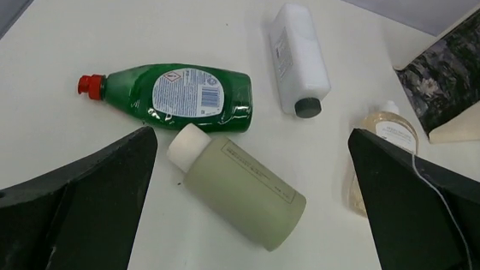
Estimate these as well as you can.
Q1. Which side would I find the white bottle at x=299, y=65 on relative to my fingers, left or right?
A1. right

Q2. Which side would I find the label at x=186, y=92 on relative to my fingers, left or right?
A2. left

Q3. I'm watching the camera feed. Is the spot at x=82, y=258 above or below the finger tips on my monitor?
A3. below

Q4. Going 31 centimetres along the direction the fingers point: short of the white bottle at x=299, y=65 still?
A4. no

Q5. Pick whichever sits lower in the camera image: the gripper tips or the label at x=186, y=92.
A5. the gripper tips

